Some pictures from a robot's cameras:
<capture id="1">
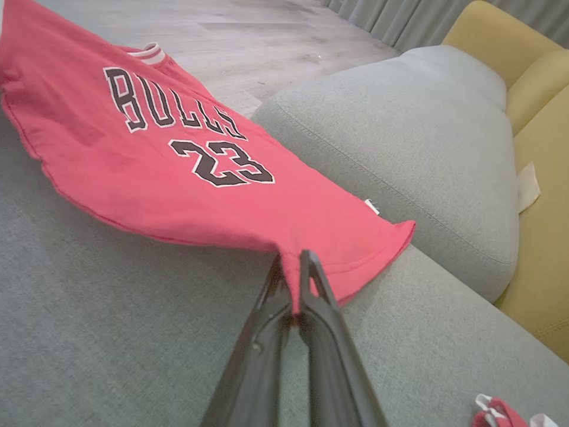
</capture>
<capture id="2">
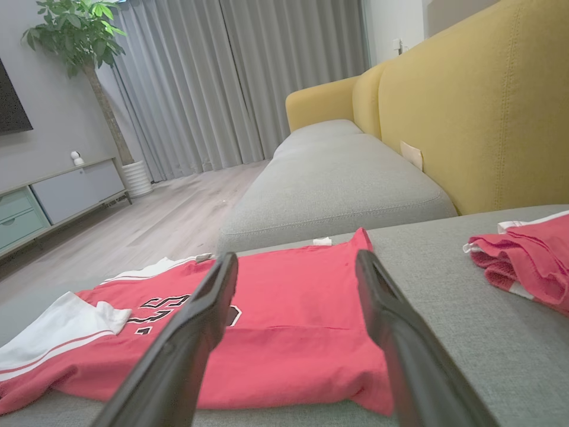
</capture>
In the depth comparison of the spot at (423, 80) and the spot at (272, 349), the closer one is the spot at (272, 349).
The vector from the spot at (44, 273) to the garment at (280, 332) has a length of 2096mm.
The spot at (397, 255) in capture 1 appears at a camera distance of 293mm.
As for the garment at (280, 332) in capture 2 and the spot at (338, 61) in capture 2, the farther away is the spot at (338, 61) in capture 2.
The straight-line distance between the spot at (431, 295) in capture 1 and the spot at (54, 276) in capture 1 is 305mm.
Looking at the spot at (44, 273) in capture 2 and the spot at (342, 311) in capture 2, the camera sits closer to the spot at (342, 311) in capture 2.
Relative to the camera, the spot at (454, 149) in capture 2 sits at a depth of 637mm.
